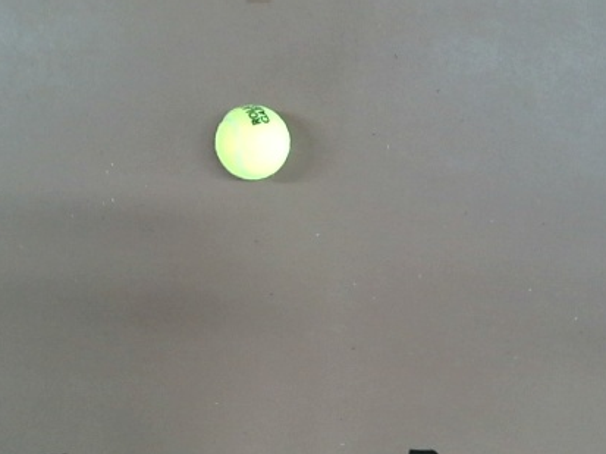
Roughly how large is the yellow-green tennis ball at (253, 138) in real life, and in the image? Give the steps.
True size ~ 6.6 cm
Endpoints: (253, 105), (253, 179)
Size in the image = 179 - 105 = 74 px
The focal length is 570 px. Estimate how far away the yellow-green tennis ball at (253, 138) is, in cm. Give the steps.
Distance = focal length * true size / size in the image = 570 * 6.6 / 74 = 50.8 cm
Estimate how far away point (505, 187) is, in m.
0.545
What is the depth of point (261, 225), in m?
0.577
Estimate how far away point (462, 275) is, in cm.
56.9
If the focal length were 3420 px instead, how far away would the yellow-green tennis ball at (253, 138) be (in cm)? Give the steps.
Distance = focal length * true size / size in the image = 3420 * 6.6 / 74 = 305.0 cm
